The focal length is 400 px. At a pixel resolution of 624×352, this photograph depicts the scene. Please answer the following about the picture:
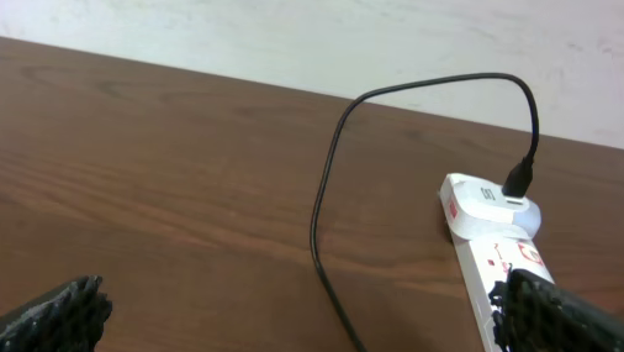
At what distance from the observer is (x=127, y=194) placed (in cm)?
35.2

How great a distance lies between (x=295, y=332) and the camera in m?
0.26

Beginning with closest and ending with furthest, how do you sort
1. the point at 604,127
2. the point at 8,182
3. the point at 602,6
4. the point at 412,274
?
the point at 412,274, the point at 8,182, the point at 602,6, the point at 604,127

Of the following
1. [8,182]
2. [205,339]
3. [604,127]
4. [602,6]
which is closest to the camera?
[205,339]

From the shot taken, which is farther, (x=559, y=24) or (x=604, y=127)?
(x=604, y=127)

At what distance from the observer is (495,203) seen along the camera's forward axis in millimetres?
330

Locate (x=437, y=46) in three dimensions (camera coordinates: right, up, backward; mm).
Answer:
(176, 182, -567)

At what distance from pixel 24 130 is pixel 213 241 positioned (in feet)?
0.88

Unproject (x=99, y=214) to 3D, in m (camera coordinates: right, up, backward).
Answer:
(-0.178, -0.032, -0.326)

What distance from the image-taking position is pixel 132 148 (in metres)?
0.41

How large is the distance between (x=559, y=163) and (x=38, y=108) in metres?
0.65

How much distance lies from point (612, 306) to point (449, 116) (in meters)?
0.35

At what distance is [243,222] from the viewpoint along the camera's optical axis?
34.4cm

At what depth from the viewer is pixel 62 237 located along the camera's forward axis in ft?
0.99

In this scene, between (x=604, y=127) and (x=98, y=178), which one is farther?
(x=604, y=127)

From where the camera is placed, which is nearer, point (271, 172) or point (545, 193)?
point (271, 172)

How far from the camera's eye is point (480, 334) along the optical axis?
0.934 ft

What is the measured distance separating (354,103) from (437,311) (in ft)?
1.10

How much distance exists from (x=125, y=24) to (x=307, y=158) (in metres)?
0.37

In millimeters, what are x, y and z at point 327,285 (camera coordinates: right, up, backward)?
(11, -81, -299)

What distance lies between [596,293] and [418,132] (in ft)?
0.84

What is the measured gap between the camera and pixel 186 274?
11.40 inches

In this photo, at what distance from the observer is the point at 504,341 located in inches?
3.63
